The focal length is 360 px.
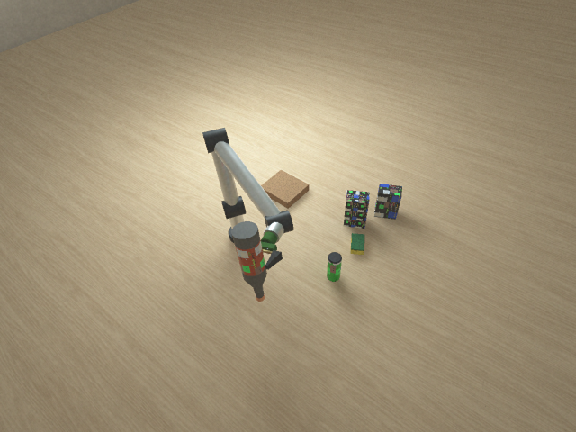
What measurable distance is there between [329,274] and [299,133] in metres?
1.00

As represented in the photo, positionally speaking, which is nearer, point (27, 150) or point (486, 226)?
point (486, 226)

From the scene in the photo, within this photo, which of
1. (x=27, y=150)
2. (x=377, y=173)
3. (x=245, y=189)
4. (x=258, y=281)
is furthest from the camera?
(x=27, y=150)

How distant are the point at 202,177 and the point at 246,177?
2.257 feet

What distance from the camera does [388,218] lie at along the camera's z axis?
5.314 feet

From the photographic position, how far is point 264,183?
1765 mm

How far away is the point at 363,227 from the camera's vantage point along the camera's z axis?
1584 millimetres

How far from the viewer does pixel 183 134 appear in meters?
2.15

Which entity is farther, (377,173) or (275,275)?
(377,173)

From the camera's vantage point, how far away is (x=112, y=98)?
247.9cm

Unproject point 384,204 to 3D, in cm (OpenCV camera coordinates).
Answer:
(42.2, -4.9, 156.3)

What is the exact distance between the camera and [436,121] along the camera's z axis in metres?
2.10

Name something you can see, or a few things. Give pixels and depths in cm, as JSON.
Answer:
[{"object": "bottle", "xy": [250, 256], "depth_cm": 102.3}, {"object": "sponge", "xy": [357, 244], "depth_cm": 149.1}, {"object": "box", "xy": [285, 188], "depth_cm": 173.1}]

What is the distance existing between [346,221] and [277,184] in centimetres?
39.7

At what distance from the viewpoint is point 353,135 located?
205.2 cm

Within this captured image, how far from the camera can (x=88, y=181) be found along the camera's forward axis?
1.90m

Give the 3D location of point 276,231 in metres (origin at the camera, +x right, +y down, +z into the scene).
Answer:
(-0.037, 0.052, 1.190)

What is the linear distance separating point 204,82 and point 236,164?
5.133ft
